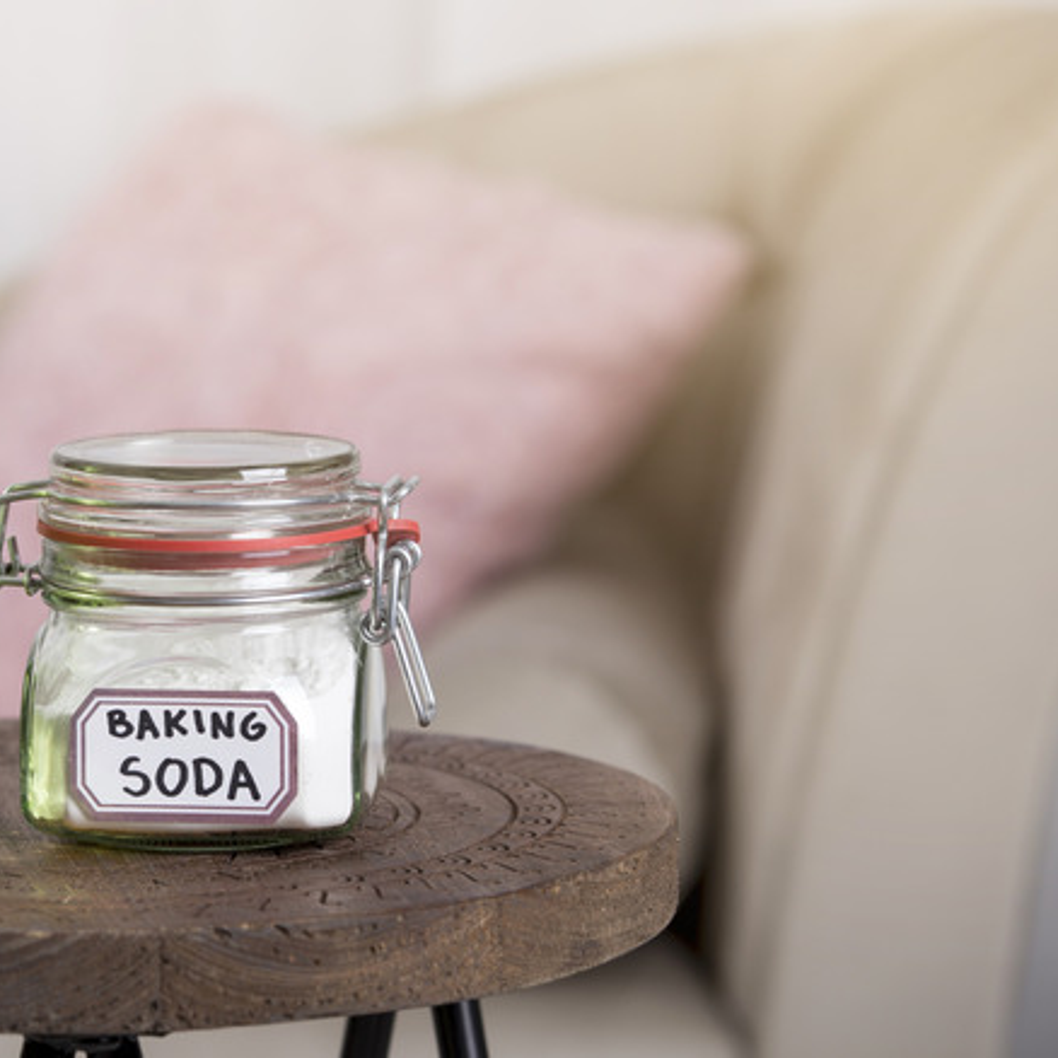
The metal bail latch located at 399,595 — depth?
roughly 1.016m
What depth does the camera see the glass jar lid at?
roughly 0.986m
Looking at this photo, would you say the glass jar is nearer to the camera than the pink pillow?
yes
